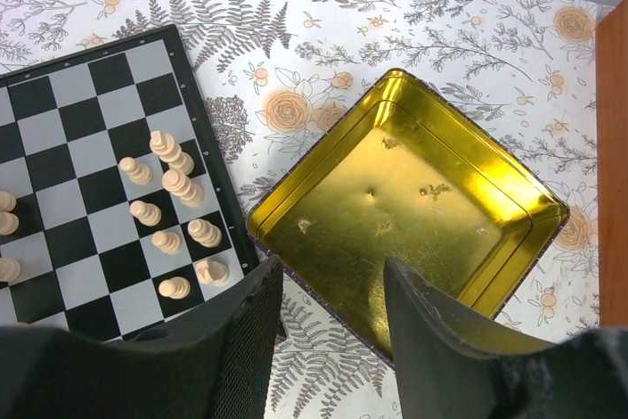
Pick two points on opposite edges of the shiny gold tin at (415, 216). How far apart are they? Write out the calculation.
Actual size ≈ 17.7 cm
Edge pixels: (330, 309), (488, 137)
Apparent size = √((488 - 330)² + (309 - 137)²) = 234 px
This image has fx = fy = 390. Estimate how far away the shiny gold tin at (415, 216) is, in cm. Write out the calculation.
Distance = focal length × actual size / apparent size = 390 × 17.7 / 234 = 29.5 cm
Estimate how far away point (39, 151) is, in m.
0.30
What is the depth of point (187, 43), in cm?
34.4
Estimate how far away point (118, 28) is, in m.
0.34
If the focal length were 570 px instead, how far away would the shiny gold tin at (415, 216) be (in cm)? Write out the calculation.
Distance = focal length × actual size / apparent size = 570 × 17.7 / 234 = 43.1 cm
